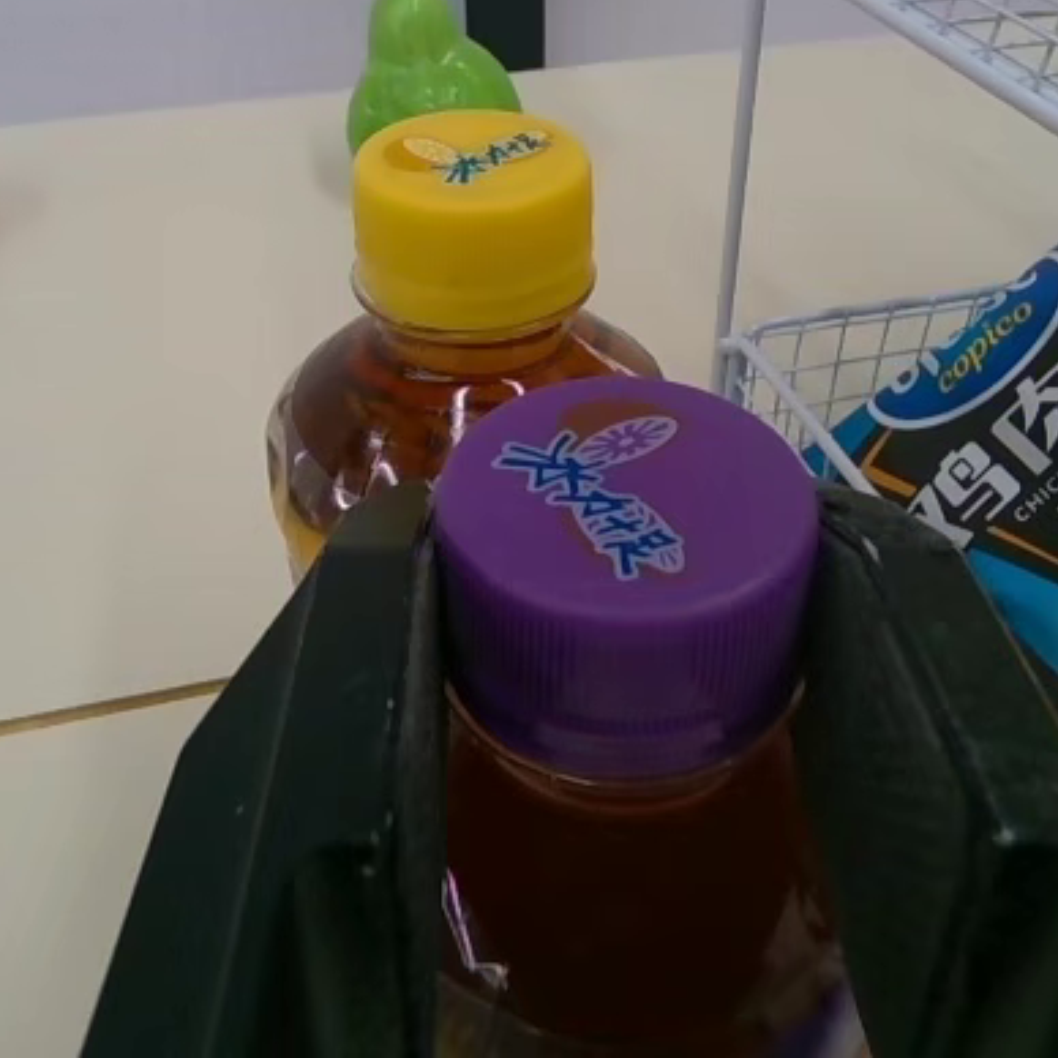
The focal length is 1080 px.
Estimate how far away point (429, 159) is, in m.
0.129
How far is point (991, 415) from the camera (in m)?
0.215
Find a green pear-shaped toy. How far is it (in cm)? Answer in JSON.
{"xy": [424, 64], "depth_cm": 43.7}
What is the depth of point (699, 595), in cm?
7.4
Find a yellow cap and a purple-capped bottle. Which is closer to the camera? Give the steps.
Yellow cap: pixel (473, 200), depth ≈ 12.3 cm
Purple-capped bottle: pixel (625, 524), depth ≈ 8.1 cm
Comparison: 8.1 < 12.3
Answer: purple-capped bottle
